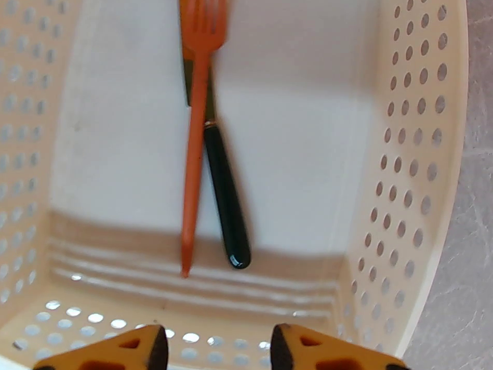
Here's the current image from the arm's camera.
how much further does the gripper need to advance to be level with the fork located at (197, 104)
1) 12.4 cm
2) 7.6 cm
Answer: 1
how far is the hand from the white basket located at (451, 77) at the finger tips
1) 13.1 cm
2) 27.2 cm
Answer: 1
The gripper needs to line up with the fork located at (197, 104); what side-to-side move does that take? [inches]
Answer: Left 0.4 in.
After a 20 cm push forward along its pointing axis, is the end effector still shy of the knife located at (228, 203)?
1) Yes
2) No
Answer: 2
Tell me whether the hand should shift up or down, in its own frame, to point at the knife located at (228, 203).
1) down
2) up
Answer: 1
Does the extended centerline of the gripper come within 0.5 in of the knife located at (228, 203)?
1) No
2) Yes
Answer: 1
